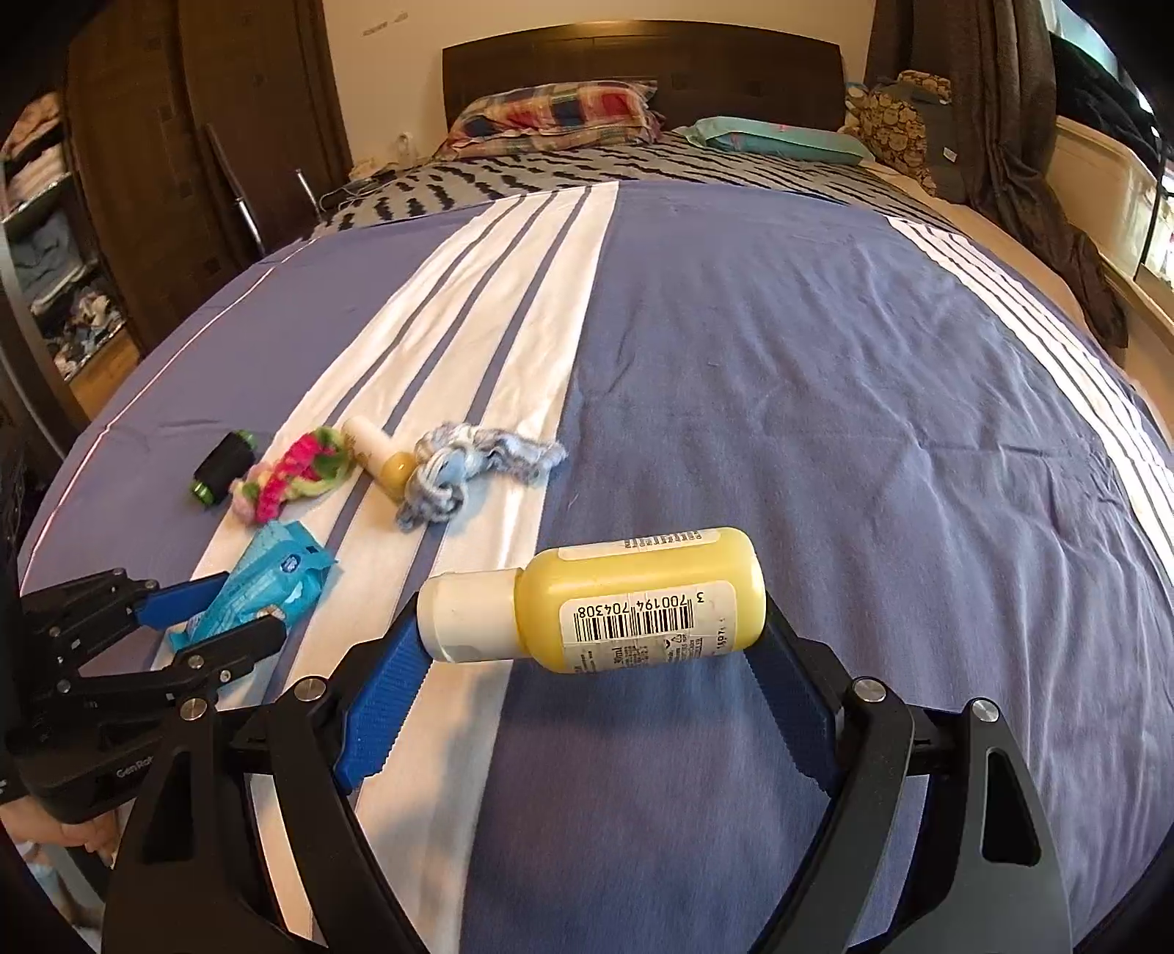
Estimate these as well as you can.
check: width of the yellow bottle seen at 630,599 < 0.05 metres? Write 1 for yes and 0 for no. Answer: 1
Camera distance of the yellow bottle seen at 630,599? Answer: About 0.093 metres.
